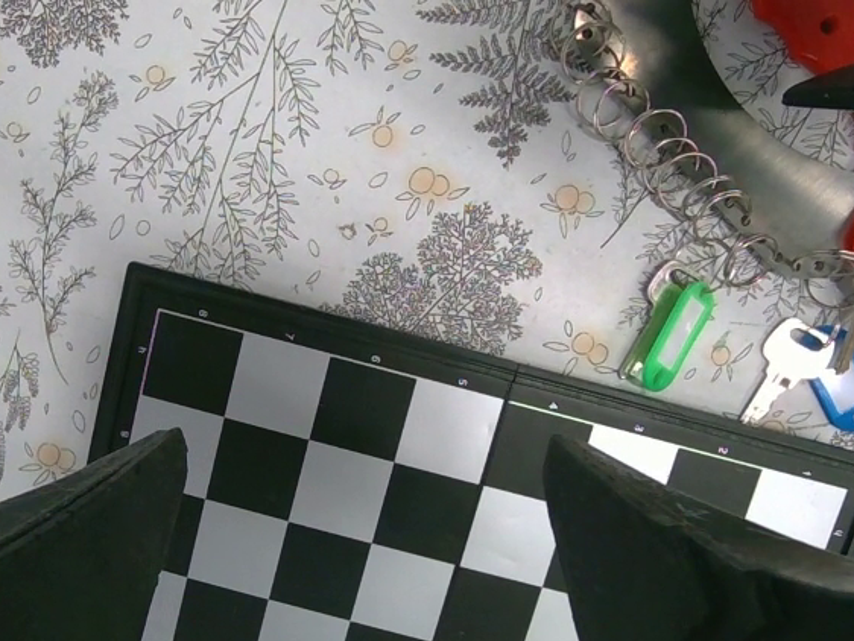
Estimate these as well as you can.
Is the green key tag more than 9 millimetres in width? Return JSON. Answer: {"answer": true}
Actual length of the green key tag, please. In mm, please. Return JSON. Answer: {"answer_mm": 47}
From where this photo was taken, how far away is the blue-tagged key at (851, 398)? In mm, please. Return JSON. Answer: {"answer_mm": 273}
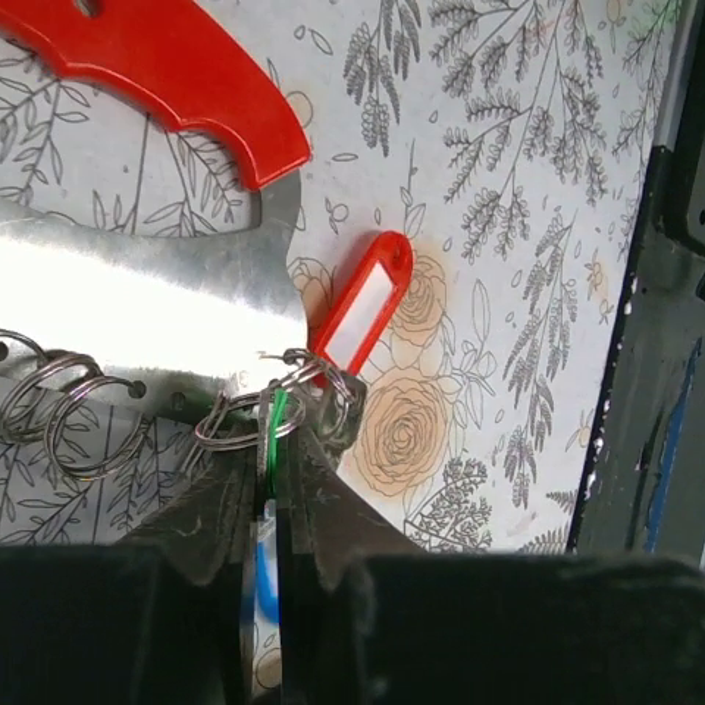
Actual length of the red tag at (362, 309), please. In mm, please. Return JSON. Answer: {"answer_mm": 41}
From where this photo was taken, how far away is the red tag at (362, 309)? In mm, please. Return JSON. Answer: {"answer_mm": 171}
